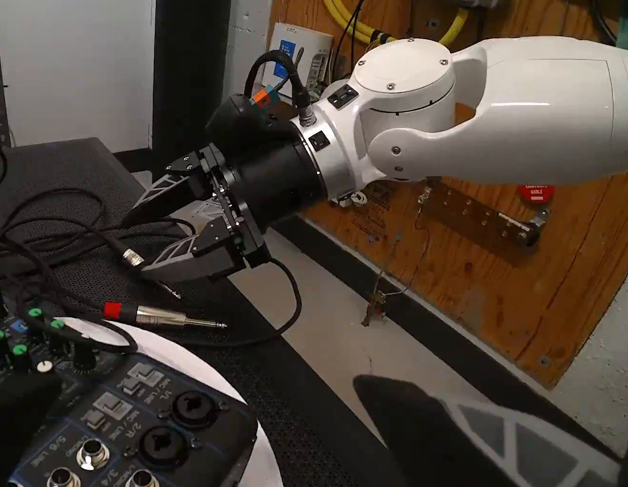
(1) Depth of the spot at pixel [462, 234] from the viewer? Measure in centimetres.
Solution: 118.9 cm from the camera.
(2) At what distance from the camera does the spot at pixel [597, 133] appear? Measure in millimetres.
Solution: I'd say 310 mm.
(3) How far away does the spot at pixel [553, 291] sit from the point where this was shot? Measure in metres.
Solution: About 1.069 m from the camera.
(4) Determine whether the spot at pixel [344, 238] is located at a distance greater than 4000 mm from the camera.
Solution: no
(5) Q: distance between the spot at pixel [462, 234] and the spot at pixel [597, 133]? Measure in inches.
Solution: The distance is about 35.4 in.
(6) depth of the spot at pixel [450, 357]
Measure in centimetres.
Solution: It's 129.4 cm away.
